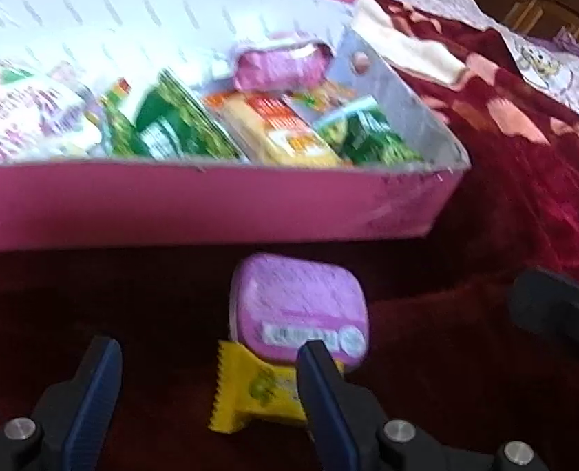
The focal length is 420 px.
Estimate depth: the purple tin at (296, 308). 16.7 centimetres or so.
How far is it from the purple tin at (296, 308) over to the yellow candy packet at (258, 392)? About 3.8 centimetres apart.
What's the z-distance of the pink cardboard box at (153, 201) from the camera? 14.7 centimetres.
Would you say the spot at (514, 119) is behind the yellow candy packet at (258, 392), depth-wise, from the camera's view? yes
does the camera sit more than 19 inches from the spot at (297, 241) no
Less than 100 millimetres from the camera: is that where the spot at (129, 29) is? no
